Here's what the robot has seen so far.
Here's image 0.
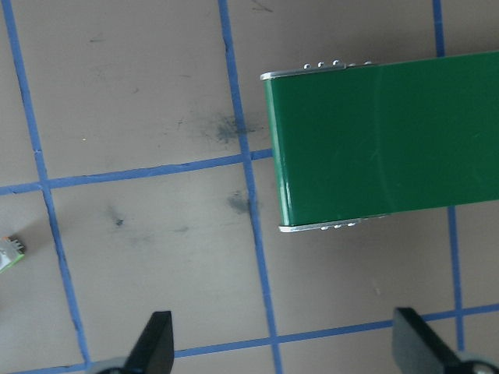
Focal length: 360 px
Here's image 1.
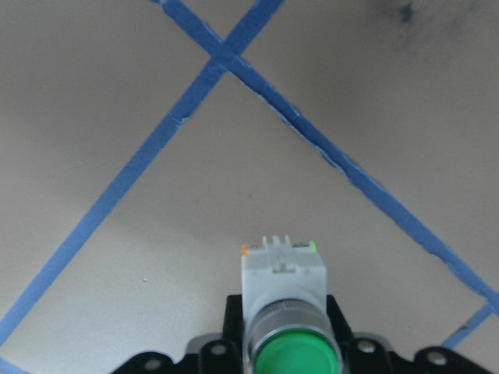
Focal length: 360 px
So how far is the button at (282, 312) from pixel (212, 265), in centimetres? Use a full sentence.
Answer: The estimated distance from pixel (212, 265) to the button at (282, 312) is 10.4cm.
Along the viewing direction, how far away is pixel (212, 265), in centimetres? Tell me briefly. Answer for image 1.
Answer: In camera coordinates, pixel (212, 265) has a depth of 21.9cm.
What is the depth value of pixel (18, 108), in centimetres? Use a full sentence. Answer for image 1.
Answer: From where the picture was taken, pixel (18, 108) is about 18.7cm away.
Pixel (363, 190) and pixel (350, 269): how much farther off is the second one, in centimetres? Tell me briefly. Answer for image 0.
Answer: The difference in camera distance, pixel (350, 269) minus pixel (363, 190), is 8.8cm.
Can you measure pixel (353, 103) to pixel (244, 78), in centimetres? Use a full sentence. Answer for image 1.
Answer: In the real scene, pixel (353, 103) and pixel (244, 78) are separated by 6.1cm, point to point.
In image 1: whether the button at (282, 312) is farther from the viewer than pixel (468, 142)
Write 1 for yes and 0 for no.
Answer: 0
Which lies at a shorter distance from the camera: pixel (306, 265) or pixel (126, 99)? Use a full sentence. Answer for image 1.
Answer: Of pixel (306, 265) and pixel (126, 99), nearest the camera position is pixel (306, 265).
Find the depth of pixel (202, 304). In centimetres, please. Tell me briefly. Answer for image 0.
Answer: Measured from the camera, pixel (202, 304) is 45.3cm away.
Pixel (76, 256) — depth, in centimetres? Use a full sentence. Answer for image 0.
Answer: Seen from the camera, pixel (76, 256) lies at a depth of 44.1cm.
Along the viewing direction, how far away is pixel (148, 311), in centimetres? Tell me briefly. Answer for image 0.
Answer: The camera depth at pixel (148, 311) is 45.3cm.
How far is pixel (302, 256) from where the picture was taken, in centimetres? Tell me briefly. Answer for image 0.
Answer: Looking through the camera, pixel (302, 256) is about 44.7cm away.
